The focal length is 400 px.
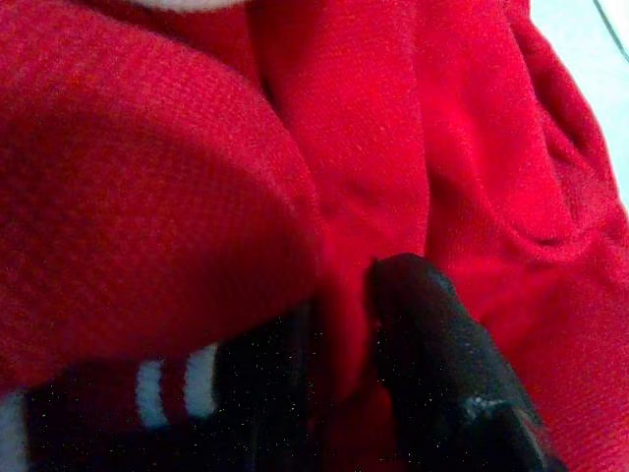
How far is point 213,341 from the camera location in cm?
6.1

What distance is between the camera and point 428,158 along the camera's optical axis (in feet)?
0.328

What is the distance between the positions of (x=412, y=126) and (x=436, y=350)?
1.91 inches

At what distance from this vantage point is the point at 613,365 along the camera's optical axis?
0.085 m

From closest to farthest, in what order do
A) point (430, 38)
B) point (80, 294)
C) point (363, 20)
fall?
point (80, 294)
point (363, 20)
point (430, 38)

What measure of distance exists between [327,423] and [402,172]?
56 mm

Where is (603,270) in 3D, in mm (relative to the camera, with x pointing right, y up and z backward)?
(80, -11, -108)

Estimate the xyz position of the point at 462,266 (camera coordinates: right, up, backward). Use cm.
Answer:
(3.8, -0.9, -10.2)

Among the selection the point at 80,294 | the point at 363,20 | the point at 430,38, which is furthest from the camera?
the point at 430,38

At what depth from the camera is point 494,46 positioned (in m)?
0.102

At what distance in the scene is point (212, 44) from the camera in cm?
6.8

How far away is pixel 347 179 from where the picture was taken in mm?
85

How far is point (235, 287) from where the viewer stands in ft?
0.199

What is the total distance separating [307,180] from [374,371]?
0.042 metres

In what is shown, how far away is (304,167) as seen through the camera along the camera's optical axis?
78 mm

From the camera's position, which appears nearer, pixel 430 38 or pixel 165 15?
pixel 165 15

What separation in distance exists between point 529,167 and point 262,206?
0.259ft

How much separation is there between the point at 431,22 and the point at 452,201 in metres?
0.045

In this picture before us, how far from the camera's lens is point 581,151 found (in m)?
0.133

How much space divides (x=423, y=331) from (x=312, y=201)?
0.032 m

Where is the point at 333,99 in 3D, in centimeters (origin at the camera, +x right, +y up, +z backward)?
(0.4, 2.6, -7.9)

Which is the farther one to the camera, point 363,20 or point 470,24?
point 470,24

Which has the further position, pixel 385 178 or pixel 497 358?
pixel 385 178
